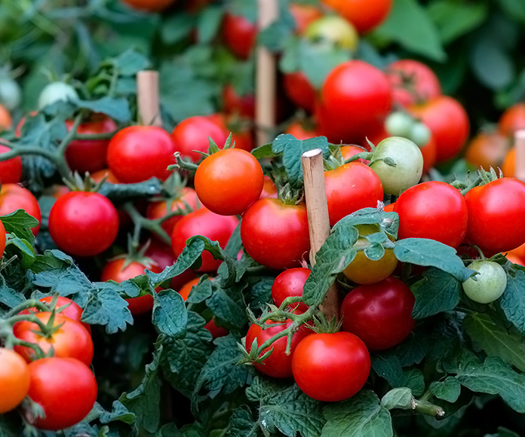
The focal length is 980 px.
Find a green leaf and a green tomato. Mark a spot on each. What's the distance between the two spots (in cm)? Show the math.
Green leaf: pixel (357, 417), depth ≈ 44.6 cm
Green tomato: pixel (397, 164), depth ≈ 48.4 cm
Offset in the image plane ≈ 12.0 cm
Depth offset = 48.4 - 44.6 = 3.8 cm
Total distance = sqrt(offset in the image plane^2 + depth offset^2) = sqrt(12.0^2 + 3.8^2) = 12.6 cm
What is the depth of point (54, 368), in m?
0.407
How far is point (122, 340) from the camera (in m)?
0.585
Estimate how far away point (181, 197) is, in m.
0.579
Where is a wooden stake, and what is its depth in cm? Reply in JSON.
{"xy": [318, 218], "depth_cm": 45.4}
